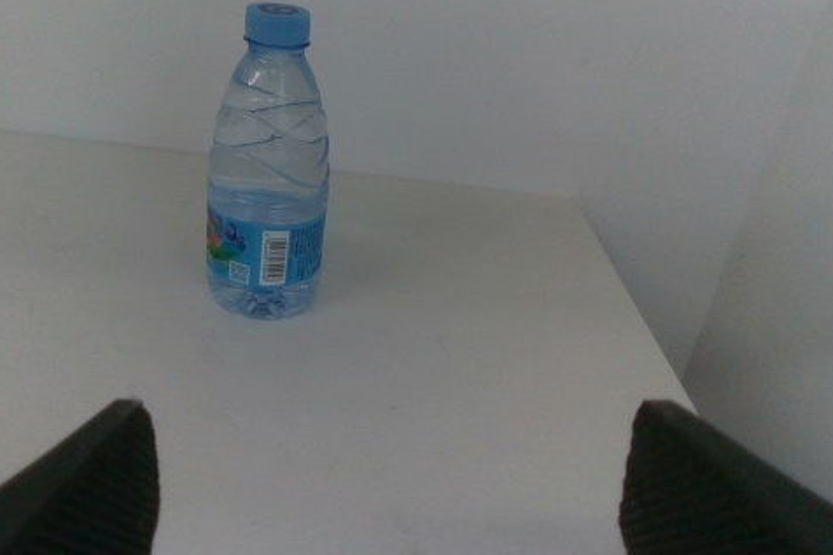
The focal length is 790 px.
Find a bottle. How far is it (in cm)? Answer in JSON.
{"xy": [268, 158], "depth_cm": 41.4}
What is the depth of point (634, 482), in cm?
11.4
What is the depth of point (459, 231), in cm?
59.4
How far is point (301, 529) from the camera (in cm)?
31.8
